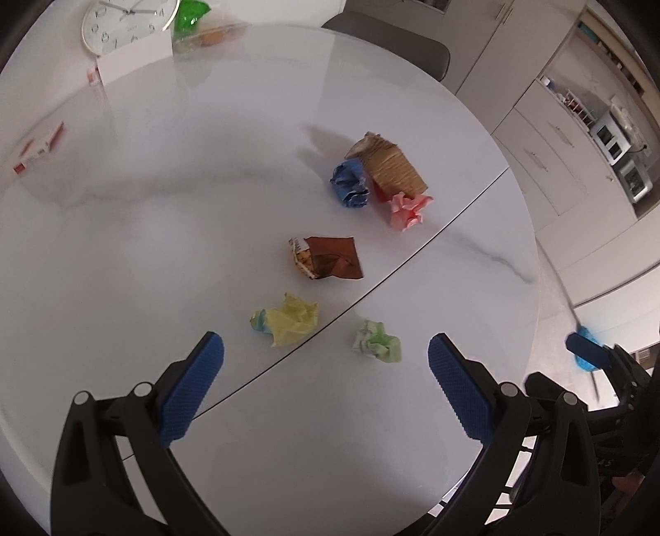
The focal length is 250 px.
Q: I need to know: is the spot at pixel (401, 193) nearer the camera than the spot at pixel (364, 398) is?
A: No
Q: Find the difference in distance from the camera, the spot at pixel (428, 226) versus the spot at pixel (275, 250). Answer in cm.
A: 5.5
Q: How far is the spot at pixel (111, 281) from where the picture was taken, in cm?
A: 18.9
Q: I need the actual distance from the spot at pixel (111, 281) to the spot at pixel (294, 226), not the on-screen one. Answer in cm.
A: 20.3
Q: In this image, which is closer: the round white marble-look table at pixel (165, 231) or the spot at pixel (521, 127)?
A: round white marble-look table at pixel (165, 231)
